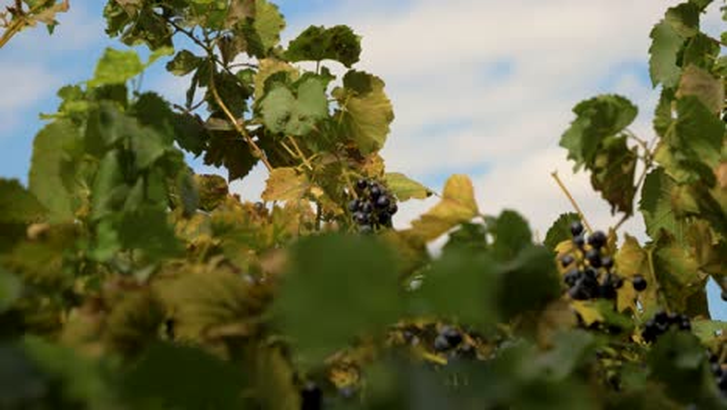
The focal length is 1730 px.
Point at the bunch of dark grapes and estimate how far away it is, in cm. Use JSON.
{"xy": [592, 267], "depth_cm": 211.5}
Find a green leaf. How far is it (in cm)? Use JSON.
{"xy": [336, 292], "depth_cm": 139.0}
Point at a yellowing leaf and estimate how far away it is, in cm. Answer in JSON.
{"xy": [631, 269], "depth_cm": 223.9}
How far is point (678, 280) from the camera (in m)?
2.238
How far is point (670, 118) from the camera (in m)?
2.200
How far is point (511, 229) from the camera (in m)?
1.814
